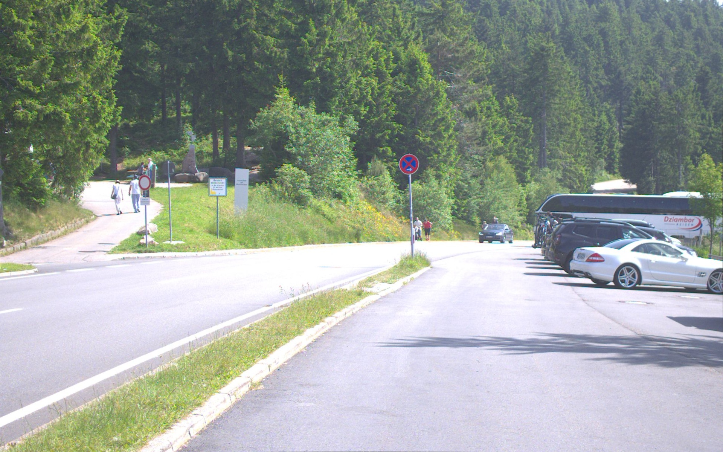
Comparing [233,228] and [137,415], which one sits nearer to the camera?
[137,415]

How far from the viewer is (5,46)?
1897 inches

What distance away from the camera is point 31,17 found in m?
48.4

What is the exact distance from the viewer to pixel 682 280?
32.5m

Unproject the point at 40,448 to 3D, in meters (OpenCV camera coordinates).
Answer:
(-1.86, 1.31, 7.52)

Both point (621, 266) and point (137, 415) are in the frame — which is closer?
point (137, 415)

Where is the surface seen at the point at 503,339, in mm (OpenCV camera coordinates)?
(1819, 1480, 16256)

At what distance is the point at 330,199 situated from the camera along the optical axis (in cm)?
7995

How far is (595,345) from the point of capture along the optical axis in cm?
1573

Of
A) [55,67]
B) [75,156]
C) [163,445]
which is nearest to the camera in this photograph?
[163,445]

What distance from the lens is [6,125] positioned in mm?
47850

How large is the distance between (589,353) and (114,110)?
3513 centimetres

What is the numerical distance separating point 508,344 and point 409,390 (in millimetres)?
4587

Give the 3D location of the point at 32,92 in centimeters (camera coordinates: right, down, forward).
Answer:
(-1175, -460, 4638)

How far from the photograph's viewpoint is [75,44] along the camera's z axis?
55.2 m

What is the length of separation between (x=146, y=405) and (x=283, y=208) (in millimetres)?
60134

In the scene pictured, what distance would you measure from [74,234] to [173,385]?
4433 centimetres

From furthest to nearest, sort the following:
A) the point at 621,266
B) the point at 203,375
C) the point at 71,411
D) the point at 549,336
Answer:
the point at 621,266 > the point at 549,336 > the point at 203,375 > the point at 71,411

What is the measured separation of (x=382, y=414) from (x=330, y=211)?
6735cm

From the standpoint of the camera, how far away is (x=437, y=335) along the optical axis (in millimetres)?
16643

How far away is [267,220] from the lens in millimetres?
61430

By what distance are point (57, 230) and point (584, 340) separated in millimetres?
38131

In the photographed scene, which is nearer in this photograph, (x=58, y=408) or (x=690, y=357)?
(x=58, y=408)
